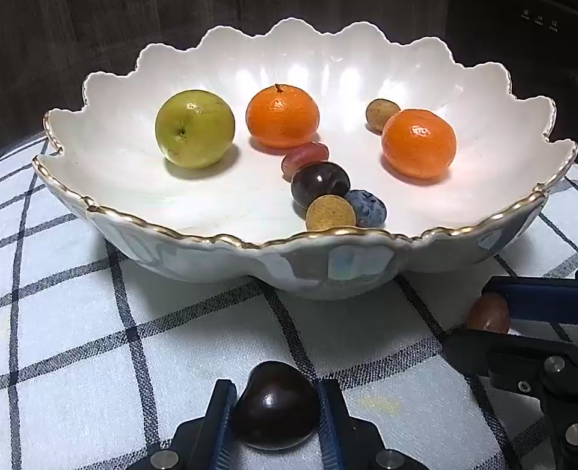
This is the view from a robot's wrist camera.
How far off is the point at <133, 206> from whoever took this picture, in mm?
174 millimetres
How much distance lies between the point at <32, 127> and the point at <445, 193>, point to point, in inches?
21.6 inches
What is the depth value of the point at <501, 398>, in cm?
11.7 centimetres
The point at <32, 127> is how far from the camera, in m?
0.443 metres
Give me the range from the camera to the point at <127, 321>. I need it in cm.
14.7 centimetres
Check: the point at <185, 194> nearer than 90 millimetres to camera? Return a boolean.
false
